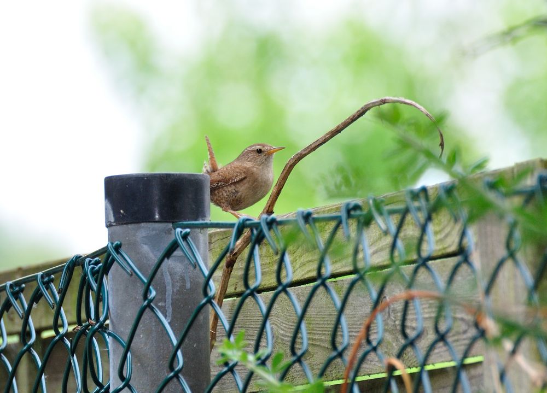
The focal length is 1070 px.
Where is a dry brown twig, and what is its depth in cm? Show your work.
Position in the image: (281, 184)
Edges: (209, 320), (387, 97)
Size in pixels = √((387 − 209)² + (320 − 97)²) = 285 px
Real size ≈ 22.8 cm
Depth = focal length × real size ÷ size in pixels = 1070 × 22.8 ÷ 285 = 85.6 cm
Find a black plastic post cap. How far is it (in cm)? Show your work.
Position in the image: (156, 197)
Edges: (104, 200), (208, 195)
Size in pixels = √((208 − 104)² + (200 − 195)²) = 104 px
Real size ≈ 7.8 cm
Depth = focal length × real size ÷ size in pixels = 1070 × 7.8 ÷ 104 = 80.2 cm
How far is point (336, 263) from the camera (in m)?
0.81
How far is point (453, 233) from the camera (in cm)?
76.7
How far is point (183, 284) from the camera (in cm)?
80.0
